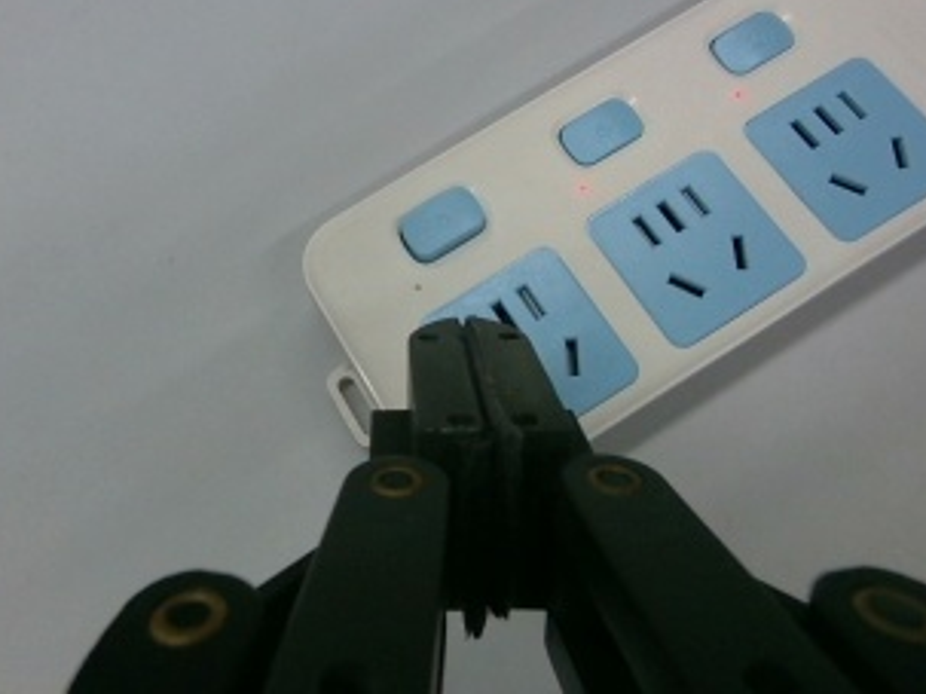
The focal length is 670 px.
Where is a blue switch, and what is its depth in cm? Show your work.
Position in the image: (759, 38)
Edge pixels: (718, 62), (785, 24)
Apparent size = √((785 - 718)² + (62 - 24)²) = 77 px
Physical size ≈ 1.8 cm
Distance = focal length × physical size / apparent size = 670 × 1.8 / 77 = 15.7 cm
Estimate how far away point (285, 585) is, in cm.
6.5
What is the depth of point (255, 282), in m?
0.18
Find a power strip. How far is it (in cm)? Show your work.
Position in the image: (676, 197)
Edge pixels: (596, 61), (756, 332)
Apparent size = √((756 - 596)² + (332 - 61)²) = 315 px
Physical size ≈ 7.1 cm
Distance = focal length × physical size / apparent size = 670 × 7.1 / 315 = 15.1 cm
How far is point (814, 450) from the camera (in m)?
0.16
